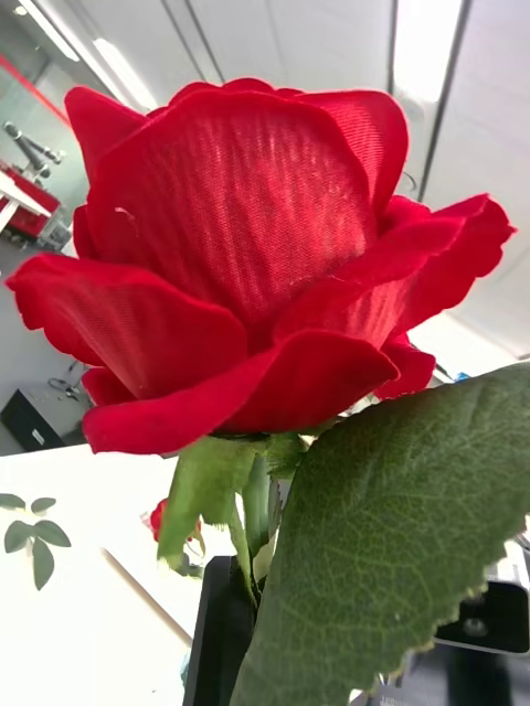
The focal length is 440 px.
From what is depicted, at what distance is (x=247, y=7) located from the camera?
111.92 inches

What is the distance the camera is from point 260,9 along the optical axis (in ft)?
9.147

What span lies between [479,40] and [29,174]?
4.653m

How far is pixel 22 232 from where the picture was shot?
556.5 centimetres

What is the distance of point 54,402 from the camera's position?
2.259 meters

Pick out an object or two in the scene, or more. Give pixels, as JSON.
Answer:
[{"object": "broad green leaf", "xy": [387, 551]}, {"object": "bloom", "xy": [250, 265]}]

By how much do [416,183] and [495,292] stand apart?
1399 mm

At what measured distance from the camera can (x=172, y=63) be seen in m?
4.141

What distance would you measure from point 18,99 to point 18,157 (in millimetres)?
854

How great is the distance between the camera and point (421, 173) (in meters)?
3.280

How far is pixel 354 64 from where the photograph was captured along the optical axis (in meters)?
2.696

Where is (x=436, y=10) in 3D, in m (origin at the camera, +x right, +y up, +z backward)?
(0.823, 1.626, -2.026)

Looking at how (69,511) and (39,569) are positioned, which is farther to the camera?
(69,511)

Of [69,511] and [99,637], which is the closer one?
[99,637]

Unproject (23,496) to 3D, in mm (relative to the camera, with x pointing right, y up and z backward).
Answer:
(-348, -210, -626)

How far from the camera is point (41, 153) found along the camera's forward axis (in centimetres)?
488.6

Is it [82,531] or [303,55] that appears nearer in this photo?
[82,531]

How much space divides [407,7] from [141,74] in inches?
142.72
